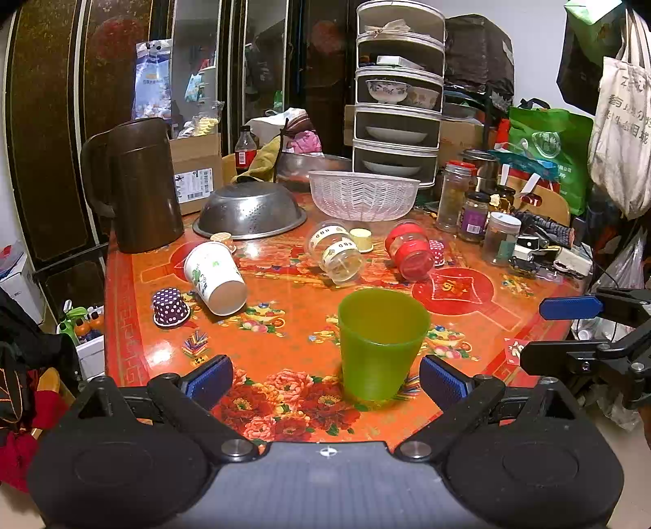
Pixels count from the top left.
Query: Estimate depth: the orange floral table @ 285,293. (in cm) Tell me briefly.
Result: The depth is 41.6 centimetres.
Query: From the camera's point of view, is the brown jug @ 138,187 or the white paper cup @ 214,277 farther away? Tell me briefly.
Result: The brown jug.
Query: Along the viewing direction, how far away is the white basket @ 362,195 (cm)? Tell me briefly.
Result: About 55.0 centimetres from the camera.
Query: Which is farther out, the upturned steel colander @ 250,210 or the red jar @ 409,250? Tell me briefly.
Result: The upturned steel colander lies farther out.
